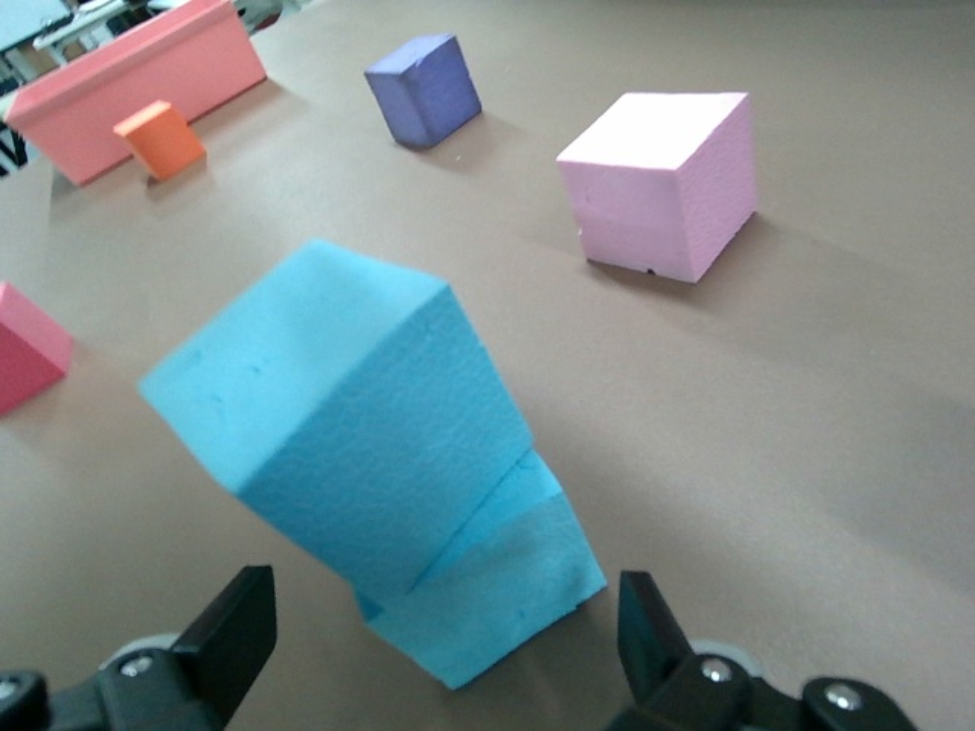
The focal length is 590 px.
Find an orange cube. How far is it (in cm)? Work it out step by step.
Location: (157, 133)
Opposite edges: (135, 157), (186, 123)
Apparent size = sqrt((186 - 135)^2 + (157 - 123)^2) = 61 px
Actual size ≈ 7.0 cm
Depth = focal length * actual size / apparent size = 590 * 7.0 / 61 = 67.7 cm
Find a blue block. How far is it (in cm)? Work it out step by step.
Location: (421, 84)
Opposite edges: (405, 45), (446, 136)
Apparent size = sqrt((446 - 405)^2 + (136 - 45)^2) = 100 px
Actual size ≈ 8.0 cm
Depth = focal length * actual size / apparent size = 590 * 8.0 / 100 = 47.2 cm
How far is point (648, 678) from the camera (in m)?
0.12
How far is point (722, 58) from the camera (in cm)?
42.0
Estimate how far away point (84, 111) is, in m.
0.78
